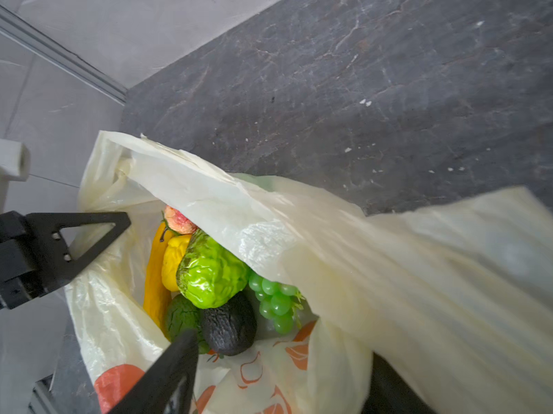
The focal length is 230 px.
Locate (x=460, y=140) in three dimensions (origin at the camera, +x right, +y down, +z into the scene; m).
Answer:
(0.159, -0.054, 0.205)

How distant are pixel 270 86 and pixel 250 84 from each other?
44 millimetres

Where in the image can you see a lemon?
[173,261]

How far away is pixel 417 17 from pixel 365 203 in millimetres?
195

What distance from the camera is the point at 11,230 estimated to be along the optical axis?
0.180 metres

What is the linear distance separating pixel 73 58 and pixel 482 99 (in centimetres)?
83.6

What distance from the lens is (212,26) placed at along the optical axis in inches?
17.95

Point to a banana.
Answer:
[153,279]

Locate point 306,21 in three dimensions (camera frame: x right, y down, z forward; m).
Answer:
(0.043, -0.249, 0.334)

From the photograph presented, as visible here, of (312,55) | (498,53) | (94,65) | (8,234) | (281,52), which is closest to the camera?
(8,234)

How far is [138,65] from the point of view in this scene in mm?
585

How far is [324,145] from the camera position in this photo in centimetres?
27.4

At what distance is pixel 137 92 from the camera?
60.3 cm

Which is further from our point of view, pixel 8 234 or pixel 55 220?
pixel 55 220

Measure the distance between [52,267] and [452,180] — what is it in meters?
0.352

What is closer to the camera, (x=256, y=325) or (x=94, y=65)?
(x=256, y=325)

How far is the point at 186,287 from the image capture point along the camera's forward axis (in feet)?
0.687

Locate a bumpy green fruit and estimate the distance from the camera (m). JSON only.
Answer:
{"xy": [211, 276], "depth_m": 0.205}

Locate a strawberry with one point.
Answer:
(178, 218)

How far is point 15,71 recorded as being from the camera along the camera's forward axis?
51.6 cm

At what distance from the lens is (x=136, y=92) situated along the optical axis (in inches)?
23.88
